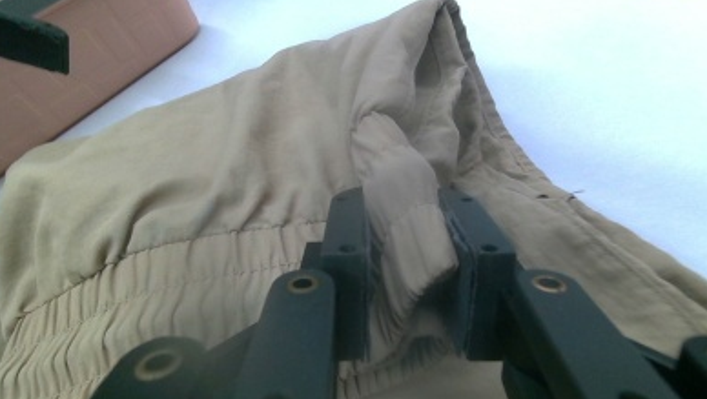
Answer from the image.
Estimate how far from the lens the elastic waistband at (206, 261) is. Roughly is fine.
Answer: 0.14 meters
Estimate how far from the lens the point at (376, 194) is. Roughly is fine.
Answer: 0.10 meters
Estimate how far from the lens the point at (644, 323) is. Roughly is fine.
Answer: 0.09 meters
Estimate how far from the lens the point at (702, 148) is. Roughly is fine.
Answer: 0.17 meters
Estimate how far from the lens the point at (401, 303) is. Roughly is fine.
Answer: 0.09 meters
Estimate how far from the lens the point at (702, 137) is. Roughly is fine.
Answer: 0.17 meters
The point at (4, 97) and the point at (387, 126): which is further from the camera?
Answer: The point at (4, 97)
